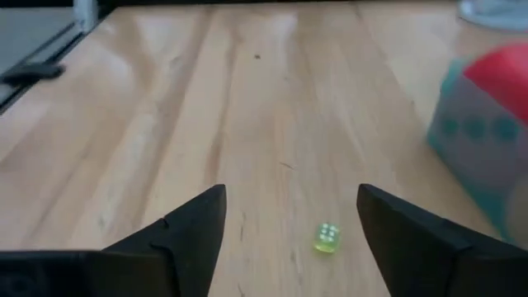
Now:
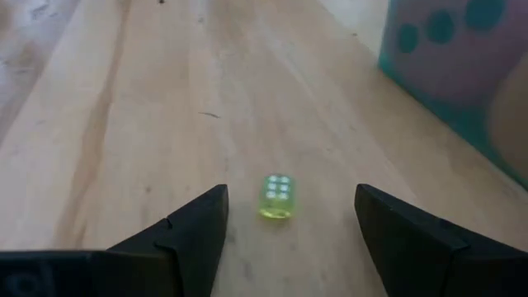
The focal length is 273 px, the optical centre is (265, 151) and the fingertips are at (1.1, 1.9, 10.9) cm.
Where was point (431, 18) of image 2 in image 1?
[468, 119]
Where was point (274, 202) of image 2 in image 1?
[325, 242]
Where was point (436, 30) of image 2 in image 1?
[472, 129]
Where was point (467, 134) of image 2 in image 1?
[489, 213]
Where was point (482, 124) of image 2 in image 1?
[500, 210]
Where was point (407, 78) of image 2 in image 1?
[447, 157]
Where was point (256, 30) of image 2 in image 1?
[328, 91]
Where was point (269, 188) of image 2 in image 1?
[322, 231]
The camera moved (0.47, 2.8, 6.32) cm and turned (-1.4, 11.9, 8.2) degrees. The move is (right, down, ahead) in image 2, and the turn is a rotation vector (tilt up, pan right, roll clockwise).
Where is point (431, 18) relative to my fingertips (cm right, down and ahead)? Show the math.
In image 1: (468, 119)
Lens distortion: small
With the camera's turn undone = (468, 119) rotated by (1.4, -11.9, -8.2) degrees = (385, 95)
Shift in y = 95 - 18 = 77 px
Pixels from centre = 95 - 151 = -56 px
Depth = (focal length * move down - pixels from centre * move ahead) / shift = (273 * 2.8 - (-56) * 6.32) / 77 = (764.4 - (-353.92)) / 77 = 1118.32 / 77 = 14.5 cm
Right of the camera: about 8.9 cm
Down from the camera: about -7.2 cm
From the fingertips = (right, down, depth) - fingertips = (8.9, -7.2, 14.5) - (1.1, 1.9, 10.9) = (7.8, -9.1, 3.6) cm
Between the fingers? no
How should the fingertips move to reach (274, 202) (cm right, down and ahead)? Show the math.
In image 1: (325, 242)
Lens distortion: small, but the point shifts too little to triangulate reliably
Estimated depth: about 11.2 cm
Right of the camera = (x - centre x) * depth / focal length = (274 - 265) * 11.2 / 273 = 0.4 cm
Down from the camera = (y - centre y) * depth / focal length = (202 - 151) * 11.2 / 273 = 2.1 cm
From the fingertips = (right, down, depth) - fingertips = (0.4, 2.1, 11.2) - (1.1, 1.9, 10.9) = (-0.7, 0.2, 0.3) cm
Between the fingers? yes
